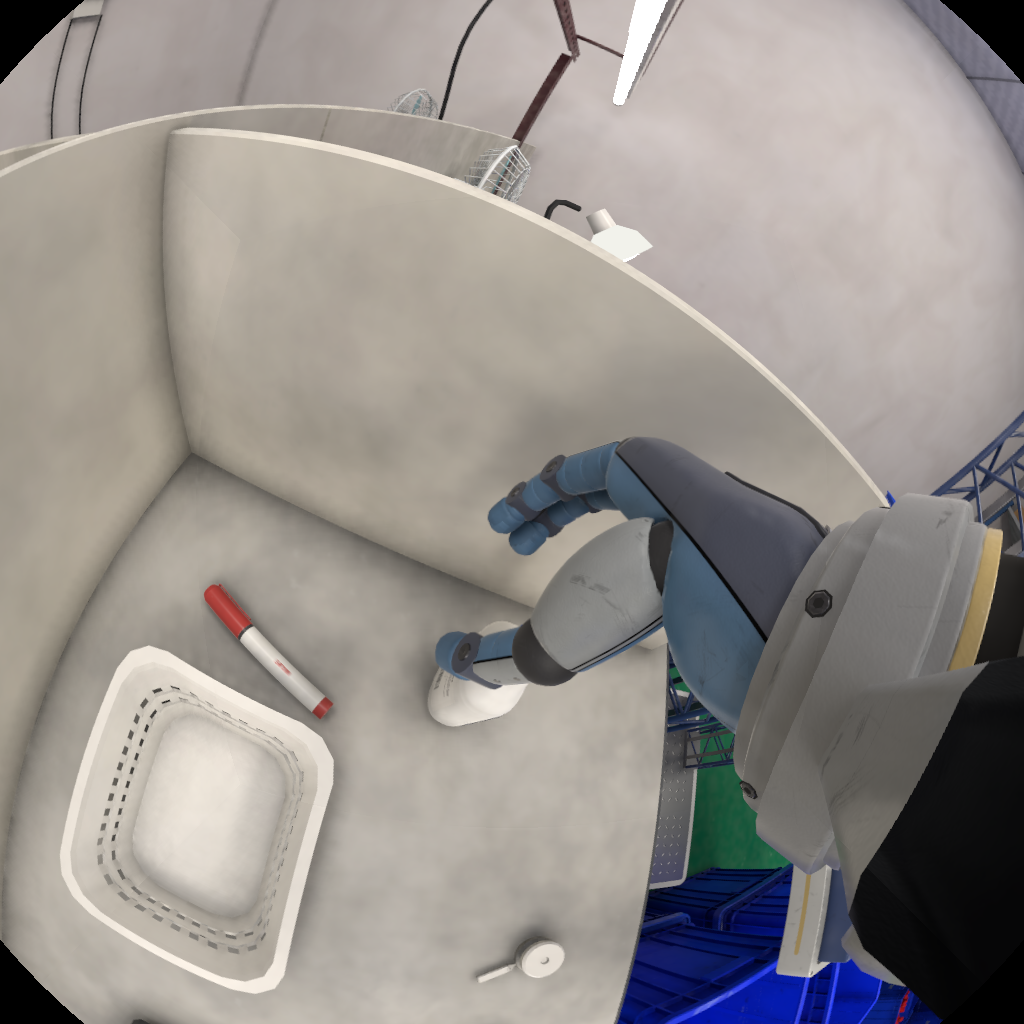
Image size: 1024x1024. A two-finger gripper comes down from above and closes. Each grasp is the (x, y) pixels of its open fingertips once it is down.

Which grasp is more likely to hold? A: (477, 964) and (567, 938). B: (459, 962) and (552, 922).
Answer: A

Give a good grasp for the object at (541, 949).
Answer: [[529, 919], [530, 987]]

